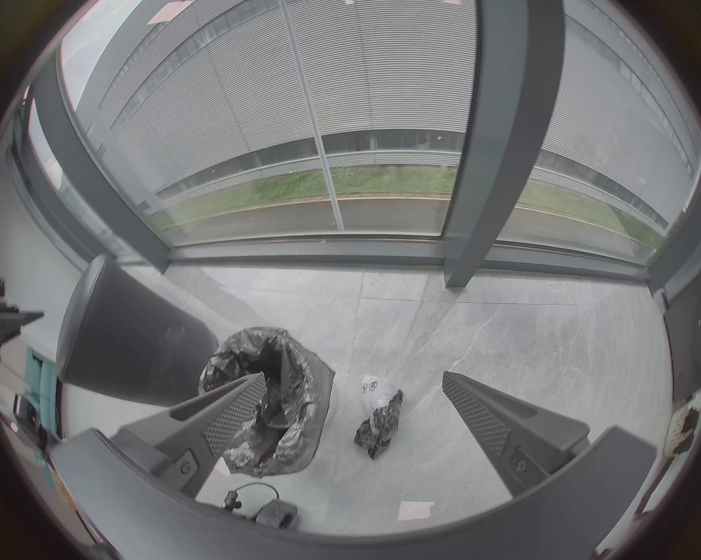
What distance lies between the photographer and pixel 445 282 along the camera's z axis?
512 mm

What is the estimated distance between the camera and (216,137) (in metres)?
0.369

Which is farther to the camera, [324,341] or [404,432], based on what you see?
[324,341]

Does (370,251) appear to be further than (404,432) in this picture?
Yes

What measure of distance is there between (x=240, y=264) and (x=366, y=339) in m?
0.590

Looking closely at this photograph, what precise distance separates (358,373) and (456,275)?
366 millimetres

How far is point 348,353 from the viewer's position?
491mm

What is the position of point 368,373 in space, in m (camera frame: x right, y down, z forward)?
(0.050, 0.238, 0.456)

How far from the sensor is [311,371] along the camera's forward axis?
25.3cm

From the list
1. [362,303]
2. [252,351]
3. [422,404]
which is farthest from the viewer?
[362,303]

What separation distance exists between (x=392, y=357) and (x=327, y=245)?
0.395m

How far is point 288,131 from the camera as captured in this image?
0.358 meters

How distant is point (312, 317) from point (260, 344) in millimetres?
266

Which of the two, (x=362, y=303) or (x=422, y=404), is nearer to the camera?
(x=422, y=404)

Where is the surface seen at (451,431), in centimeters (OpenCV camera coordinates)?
(23.9, 35.1, 33.1)

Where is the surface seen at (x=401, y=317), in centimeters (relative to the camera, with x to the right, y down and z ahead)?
(14.5, 10.1, 51.1)

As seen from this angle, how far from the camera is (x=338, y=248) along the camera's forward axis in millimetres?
603

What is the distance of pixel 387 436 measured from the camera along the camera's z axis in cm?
33.4

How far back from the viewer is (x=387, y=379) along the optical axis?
0.428 metres

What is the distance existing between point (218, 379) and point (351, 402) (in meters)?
0.312

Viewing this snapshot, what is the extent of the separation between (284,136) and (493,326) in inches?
28.69

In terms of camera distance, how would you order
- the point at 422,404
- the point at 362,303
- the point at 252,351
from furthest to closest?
1. the point at 362,303
2. the point at 422,404
3. the point at 252,351

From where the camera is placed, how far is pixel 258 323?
564 millimetres
